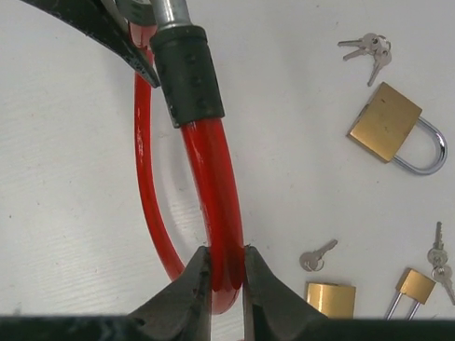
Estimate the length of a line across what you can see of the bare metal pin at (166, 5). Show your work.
Physical size ≈ 1.0 cm
Endpoints: (153, 9), (185, 1)
Size in the image = sqrt((185 - 153)^2 + (9 - 1)^2) = 33 px
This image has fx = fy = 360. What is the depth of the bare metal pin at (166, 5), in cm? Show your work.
Depth = focal length * physical size / size in the image = 360 * 1.0 / 33 = 10.9 cm
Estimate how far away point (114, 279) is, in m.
0.349
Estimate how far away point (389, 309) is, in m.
0.365
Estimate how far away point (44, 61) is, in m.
0.356
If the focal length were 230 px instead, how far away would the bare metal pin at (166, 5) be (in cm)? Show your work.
Depth = focal length * physical size / size in the image = 230 * 1.0 / 33 = 7.0 cm
